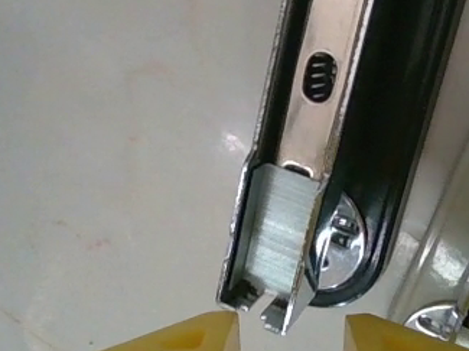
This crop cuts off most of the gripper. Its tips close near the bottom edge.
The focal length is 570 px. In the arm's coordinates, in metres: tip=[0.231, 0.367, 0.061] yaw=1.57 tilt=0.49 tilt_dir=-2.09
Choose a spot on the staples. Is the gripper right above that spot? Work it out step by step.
Staples: at (270, 223)
Spot straight below the gripper: (365, 247)
Offset right in the picture ~ -0.011 m
Offset up in the picture ~ 0.014 m
Picture right, in the arm's axes = (cos(yaw), sin(yaw)) = (cos(1.57), sin(1.57)) = (0.001, 1.000)
Picture up, in the arm's axes = (-sin(yaw), cos(yaw)) = (-1.000, 0.001)
Move = offset right * picture right + offset up * picture up = -0.011 * (0.001, 1.000) + 0.014 * (-1.000, 0.001) = (-0.014, -0.011) m
New position = tip + move = (0.231, 0.367) + (-0.014, -0.011) = (0.217, 0.356) m
Length of the move = sqrt((-0.014)**2 + (-0.011)**2) = 0.018 m
Lined up (within 0.02 m)? 0.018 < 0.02, so yes
